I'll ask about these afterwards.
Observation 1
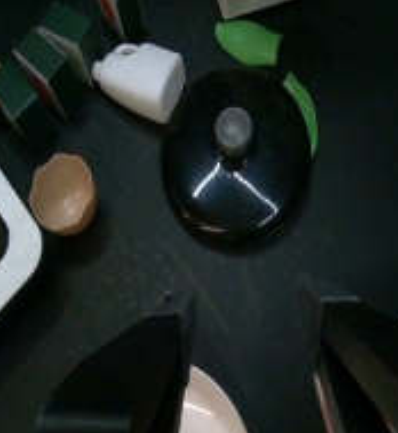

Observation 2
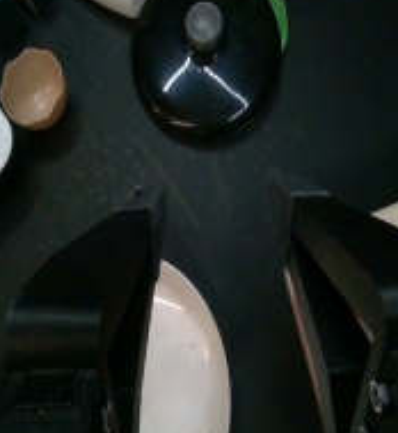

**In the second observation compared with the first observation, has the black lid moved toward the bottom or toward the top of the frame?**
toward the top

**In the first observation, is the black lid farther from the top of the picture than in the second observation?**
yes

